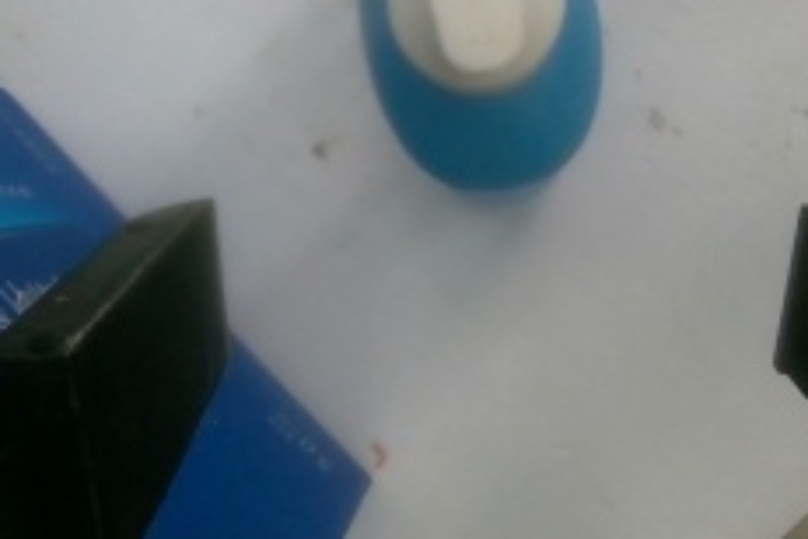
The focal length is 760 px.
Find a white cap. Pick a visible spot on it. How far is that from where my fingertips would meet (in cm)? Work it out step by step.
Where the fingertips would meet: at (492, 271), depth: about 11.4 cm
White cap: at (473, 1), depth: about 12.9 cm
Ahead = object depth - fingertip depth = 12.9 - 11.4 = 1.5 cm
Right of the fingertips: about -0.2 cm
Down from the fingertips: about -4.5 cm
Straight-line distance = sqrt(ahead^2 + right^2 + down^2) = sqrt(1.5^2 + (-0.2)^2 + (-4.5)^2) = 4.7 cm
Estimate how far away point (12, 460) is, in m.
0.070
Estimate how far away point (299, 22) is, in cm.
33.1
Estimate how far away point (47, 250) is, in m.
0.259
